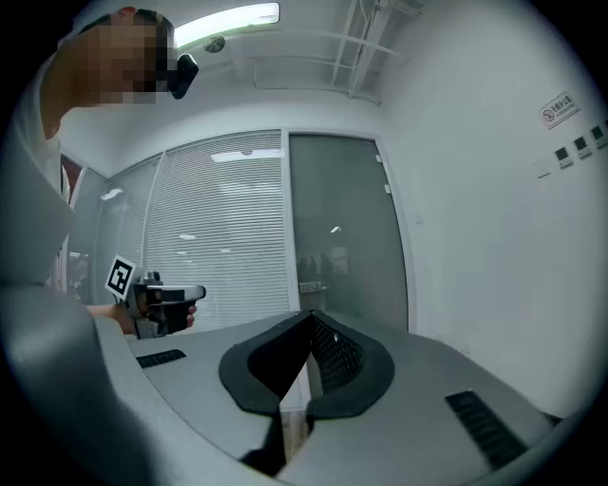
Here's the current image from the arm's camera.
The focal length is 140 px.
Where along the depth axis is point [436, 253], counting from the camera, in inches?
36.4
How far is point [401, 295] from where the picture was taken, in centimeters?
99.1
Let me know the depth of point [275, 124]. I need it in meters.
1.112
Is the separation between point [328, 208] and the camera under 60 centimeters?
no
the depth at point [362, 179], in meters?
1.141
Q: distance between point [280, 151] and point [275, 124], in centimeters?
36.5
